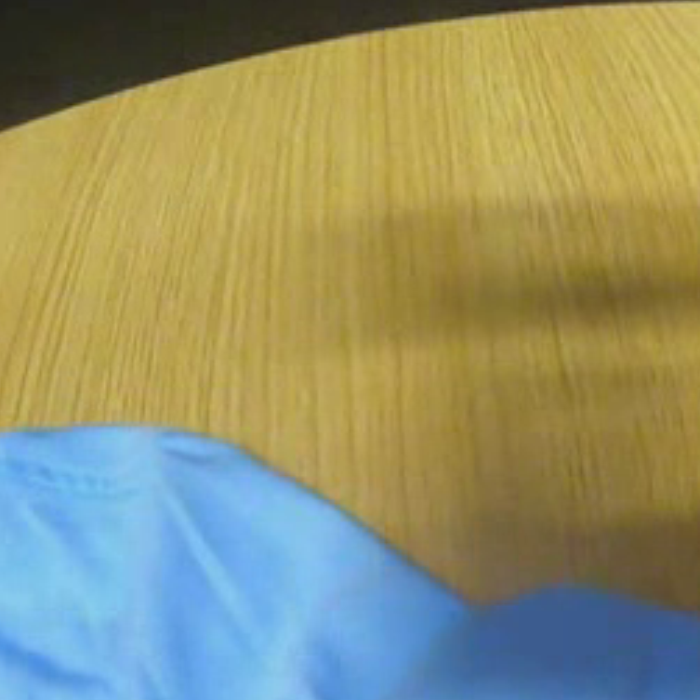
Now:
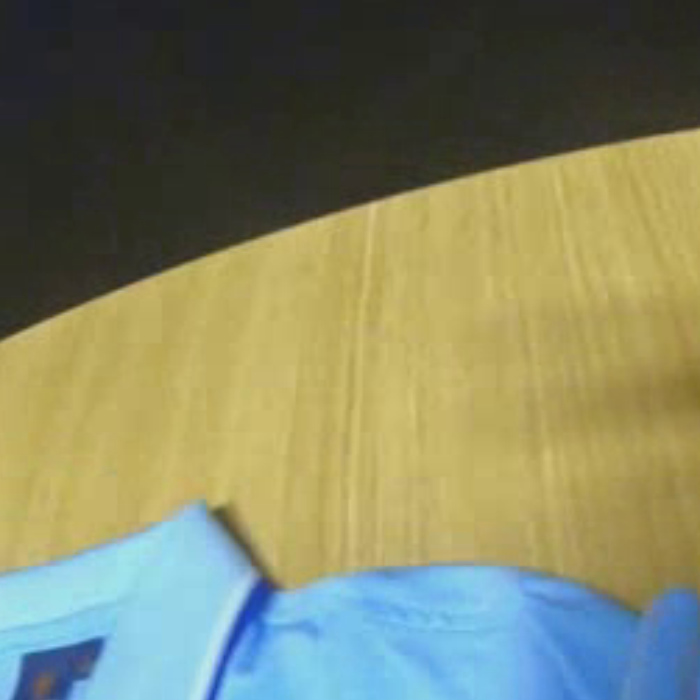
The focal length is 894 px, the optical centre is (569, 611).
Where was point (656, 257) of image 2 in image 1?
[381, 132]
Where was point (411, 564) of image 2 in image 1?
[64, 425]
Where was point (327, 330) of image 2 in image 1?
[50, 207]
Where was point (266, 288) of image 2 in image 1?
[7, 170]
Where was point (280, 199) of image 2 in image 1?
[37, 83]
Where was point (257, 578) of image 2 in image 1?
out of view
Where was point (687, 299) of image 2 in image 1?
[401, 170]
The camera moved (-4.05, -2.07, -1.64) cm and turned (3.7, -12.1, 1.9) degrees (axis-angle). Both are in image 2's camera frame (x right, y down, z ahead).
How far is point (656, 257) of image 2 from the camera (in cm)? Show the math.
In image 1: (381, 132)
Lens distortion: too large to triangulate
Estimated depth ~ 27.5 cm
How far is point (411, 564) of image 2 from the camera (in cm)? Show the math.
In image 1: (64, 425)
Lens distortion: too large to triangulate
Estimated depth ~ 24.3 cm
